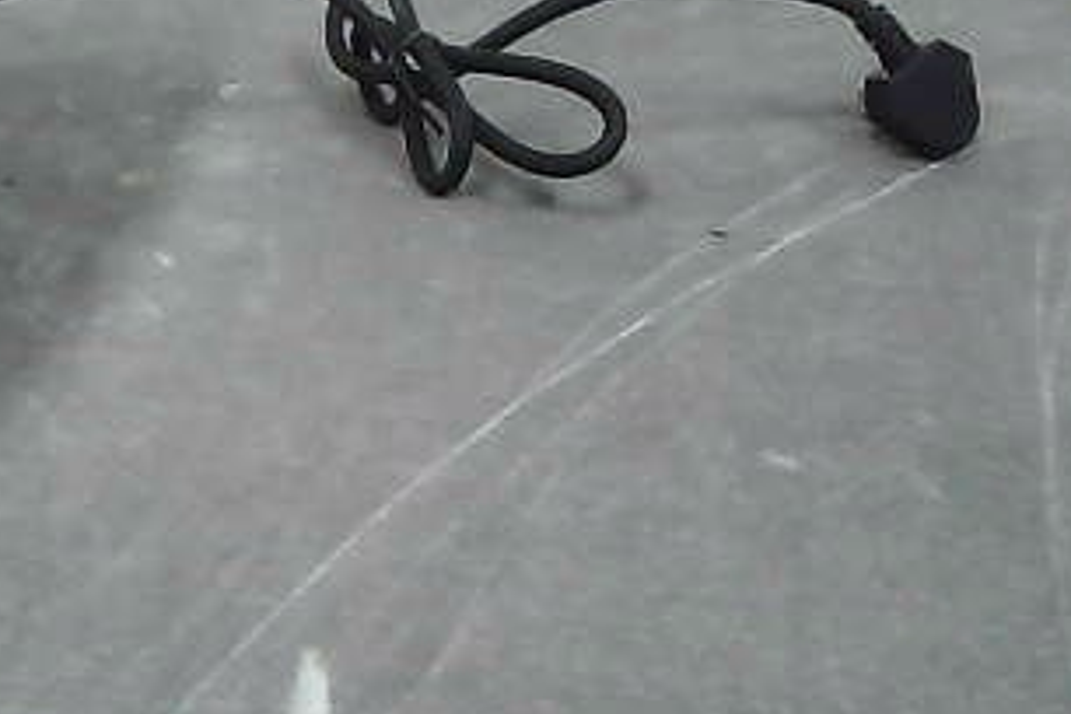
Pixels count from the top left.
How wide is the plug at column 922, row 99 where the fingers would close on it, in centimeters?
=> 3.3 cm
